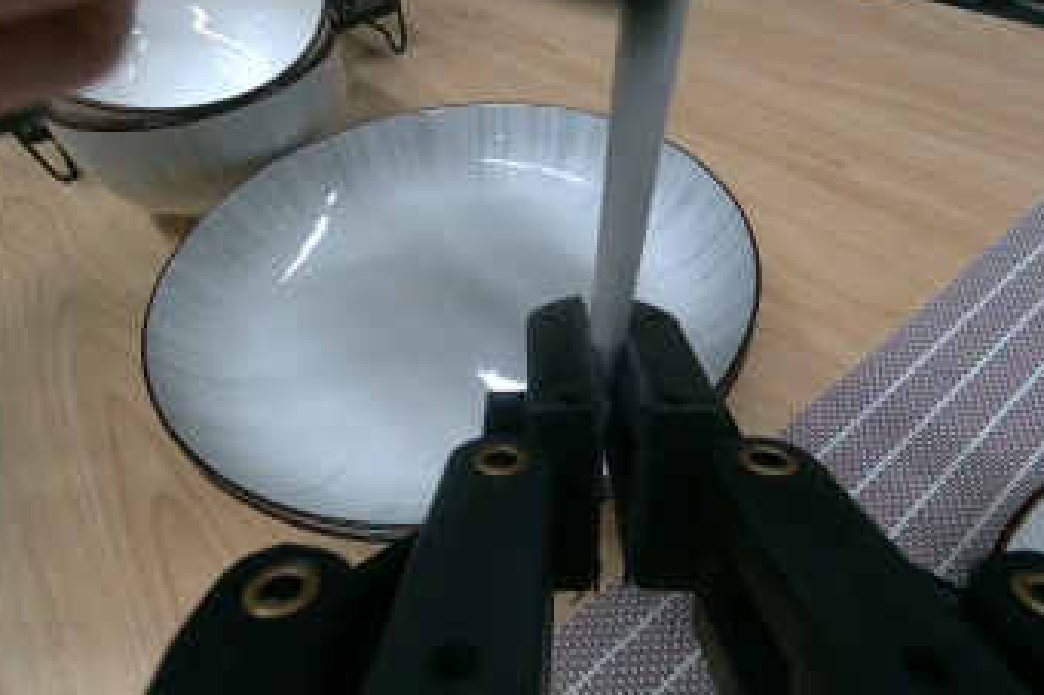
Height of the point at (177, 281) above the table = 0.037 meters
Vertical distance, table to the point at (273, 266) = 0.019 meters
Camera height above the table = 0.165 meters
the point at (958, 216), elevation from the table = 0.000 meters
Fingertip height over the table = 0.079 meters
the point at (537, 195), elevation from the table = 0.017 meters
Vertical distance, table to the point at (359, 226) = 0.015 meters
